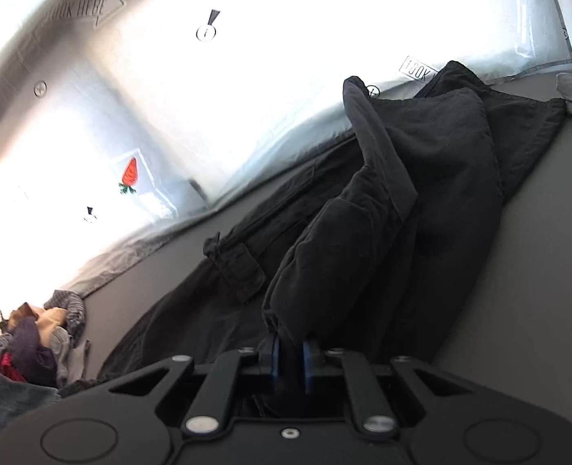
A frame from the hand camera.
- So how far away from us is point <215, 31> in this picture (centimeters)? Digits only.
= 36.2
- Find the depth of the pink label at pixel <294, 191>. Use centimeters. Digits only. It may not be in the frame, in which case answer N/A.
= N/A
- Figure out whether point <186, 372> or point <54, 281> is nearer the camera.
= point <186, 372>
- Locate a bright white carrot-print sheet and estimate the distance from the camera (centimeters). It may not be in the frame, in which case answer N/A.
= <133, 176>, 48.4 centimeters
- Check whether the distance from the camera to the trousers at pixel <429, 209> is below 70 centimeters. It may not be in the frame, in which case answer N/A.
= yes
